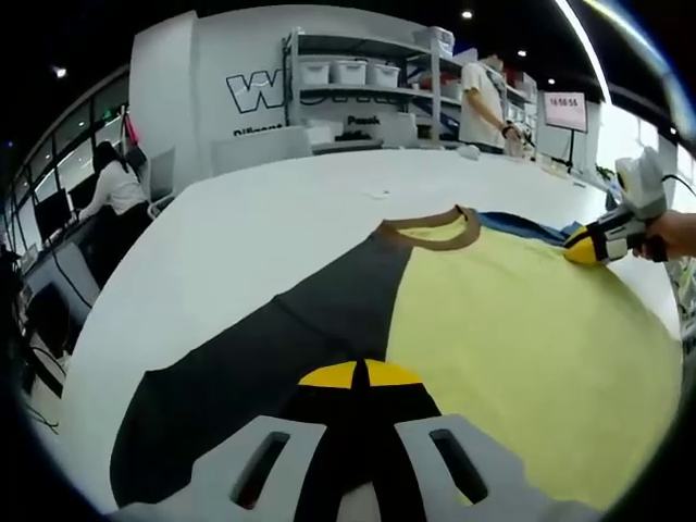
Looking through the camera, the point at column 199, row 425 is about eight centimetres away.
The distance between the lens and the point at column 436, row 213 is thirty centimetres.
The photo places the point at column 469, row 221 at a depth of twenty-six centimetres.
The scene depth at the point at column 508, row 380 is ten centimetres.
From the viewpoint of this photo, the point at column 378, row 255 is twenty-one centimetres away.
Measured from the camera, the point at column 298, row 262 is twenty-two centimetres away.
